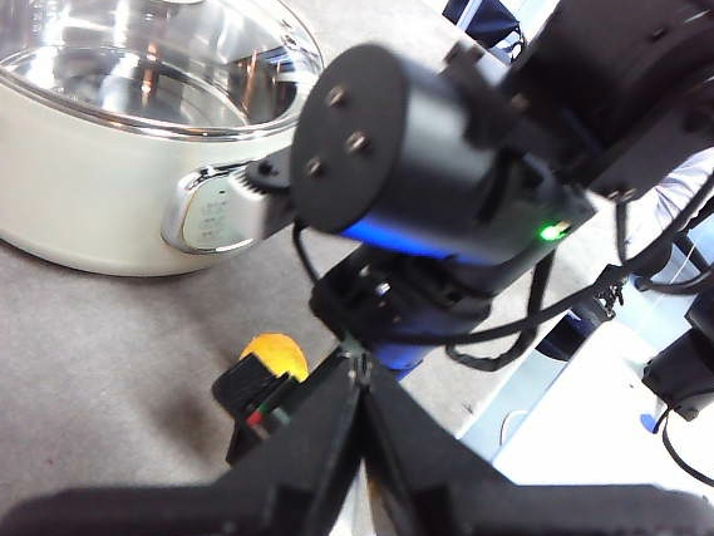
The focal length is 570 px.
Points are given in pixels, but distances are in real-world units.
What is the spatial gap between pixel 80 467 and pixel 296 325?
0.546 feet

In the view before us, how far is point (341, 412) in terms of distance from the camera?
0.334ft

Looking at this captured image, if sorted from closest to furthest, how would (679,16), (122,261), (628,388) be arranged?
(679,16), (122,261), (628,388)

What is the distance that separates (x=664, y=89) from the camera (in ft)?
0.567

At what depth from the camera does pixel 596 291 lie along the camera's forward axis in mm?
244

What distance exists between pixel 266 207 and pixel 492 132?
0.343ft

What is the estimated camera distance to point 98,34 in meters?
0.409

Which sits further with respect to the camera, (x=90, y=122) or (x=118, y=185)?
(x=118, y=185)

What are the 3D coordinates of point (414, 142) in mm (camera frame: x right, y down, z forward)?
(17, -37, 169)

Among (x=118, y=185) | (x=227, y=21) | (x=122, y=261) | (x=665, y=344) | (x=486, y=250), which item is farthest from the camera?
(x=665, y=344)

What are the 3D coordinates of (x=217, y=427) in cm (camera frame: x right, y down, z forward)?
(-8.4, 9.6, 34.7)

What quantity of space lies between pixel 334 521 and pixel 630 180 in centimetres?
15.9

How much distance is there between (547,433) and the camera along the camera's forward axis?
0.452 m

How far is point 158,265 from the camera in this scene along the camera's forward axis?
36.7 cm

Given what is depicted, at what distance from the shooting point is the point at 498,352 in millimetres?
488

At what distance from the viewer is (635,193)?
20.5 cm

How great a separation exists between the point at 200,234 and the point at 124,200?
0.158 feet

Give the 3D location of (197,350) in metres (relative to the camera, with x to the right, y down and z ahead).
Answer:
(-0.104, 0.054, 0.375)

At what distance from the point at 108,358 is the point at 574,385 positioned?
37.5 cm

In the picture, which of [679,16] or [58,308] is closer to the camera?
[679,16]

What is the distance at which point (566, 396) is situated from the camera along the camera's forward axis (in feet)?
1.601

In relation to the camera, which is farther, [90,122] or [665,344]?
[665,344]

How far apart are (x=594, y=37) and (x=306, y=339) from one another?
0.290m
